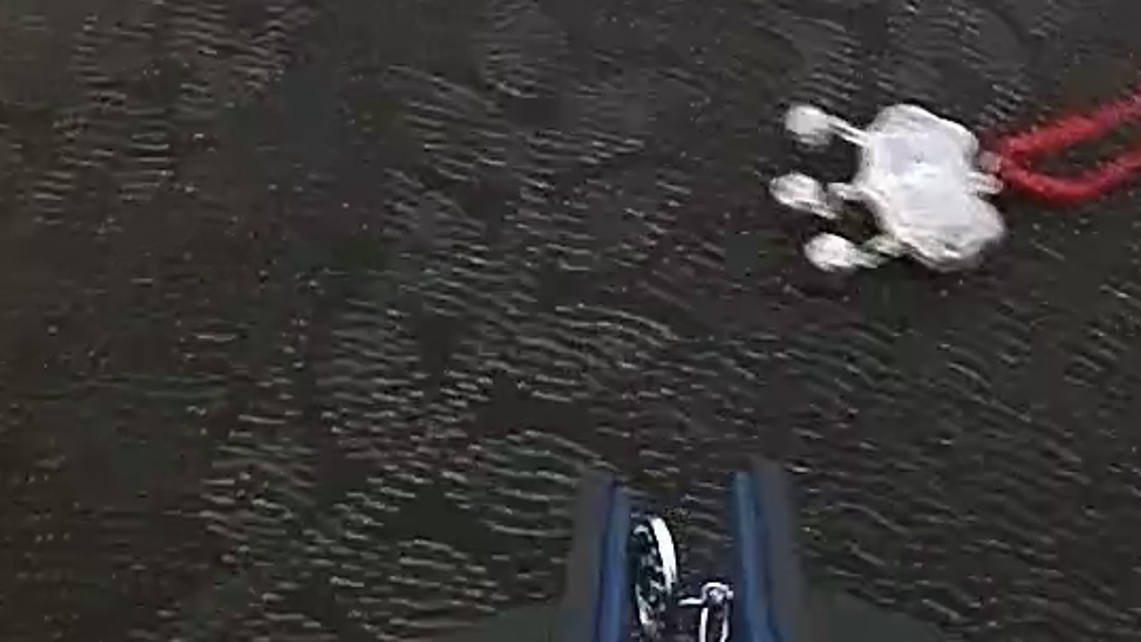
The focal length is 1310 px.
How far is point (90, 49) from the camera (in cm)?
24.9
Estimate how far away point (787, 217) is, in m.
0.226
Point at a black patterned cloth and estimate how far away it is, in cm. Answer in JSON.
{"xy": [319, 169], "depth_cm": 23.2}
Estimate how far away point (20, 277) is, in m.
0.217
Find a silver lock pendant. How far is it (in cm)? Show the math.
Location: (904, 183)
Opposite edges: (770, 188), (1001, 188)
Size in pixels = 1001 − 770 = 231 px
Actual size ≈ 4.1 cm
Distance = focal length × actual size / size in pixels = 1310 × 4.1 / 231 = 23.3 cm
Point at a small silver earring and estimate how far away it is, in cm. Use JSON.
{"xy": [674, 615], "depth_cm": 18.5}
